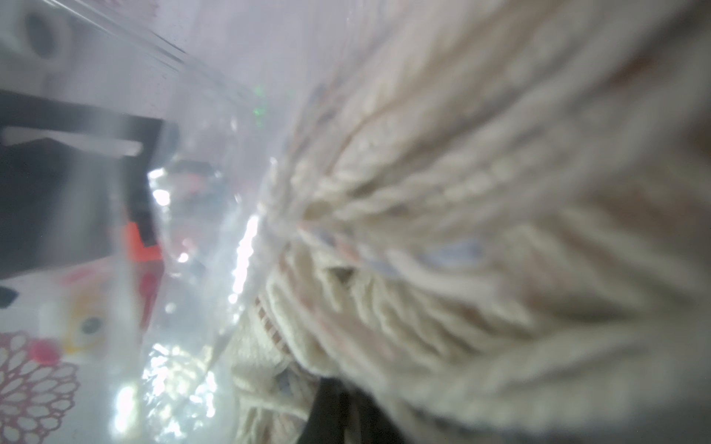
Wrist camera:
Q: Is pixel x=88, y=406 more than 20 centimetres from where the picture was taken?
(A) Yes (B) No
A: A
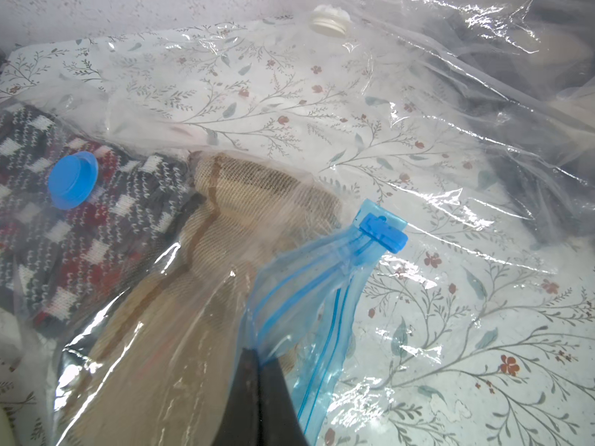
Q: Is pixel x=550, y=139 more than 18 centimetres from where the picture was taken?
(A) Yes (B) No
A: A
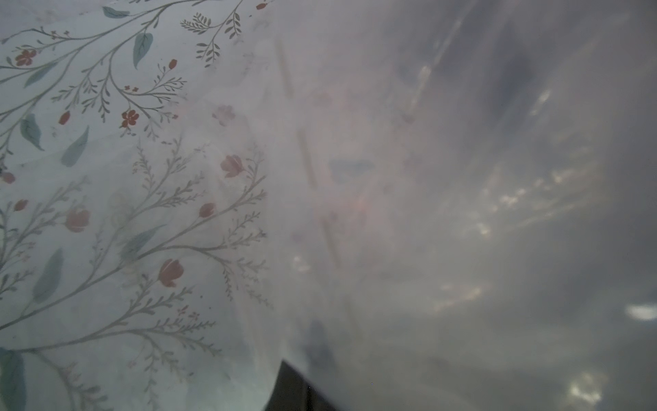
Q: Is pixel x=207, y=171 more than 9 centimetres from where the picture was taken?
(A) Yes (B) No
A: A
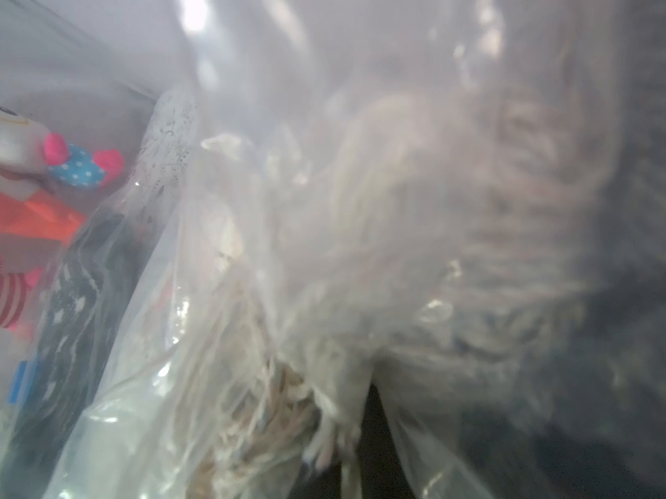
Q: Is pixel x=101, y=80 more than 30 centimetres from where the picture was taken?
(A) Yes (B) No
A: A
